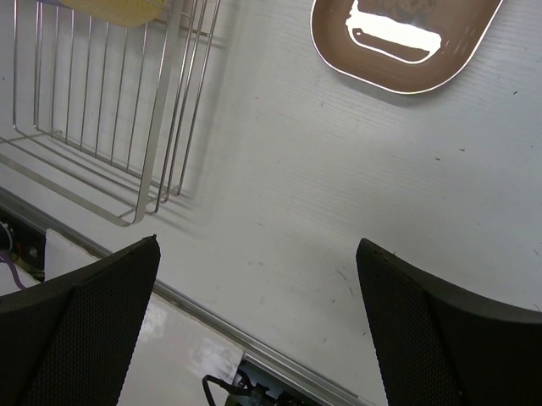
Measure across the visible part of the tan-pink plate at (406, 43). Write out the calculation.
Physical size ≈ 13.9 cm
Opposite edges: (316, 46), (477, 46)
Size in pixels = 477 - 316 = 161 px
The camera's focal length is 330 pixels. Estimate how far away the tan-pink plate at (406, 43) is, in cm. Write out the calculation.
Depth = focal length · physical size / size in pixels = 330 · 13.9 / 161 = 28.5 cm
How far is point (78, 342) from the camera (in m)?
0.087
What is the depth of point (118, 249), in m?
0.525
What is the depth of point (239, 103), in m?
0.386
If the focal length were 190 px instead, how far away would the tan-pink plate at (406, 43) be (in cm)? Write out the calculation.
Depth = focal length · physical size / size in pixels = 190 · 13.9 / 161 = 16.4 cm
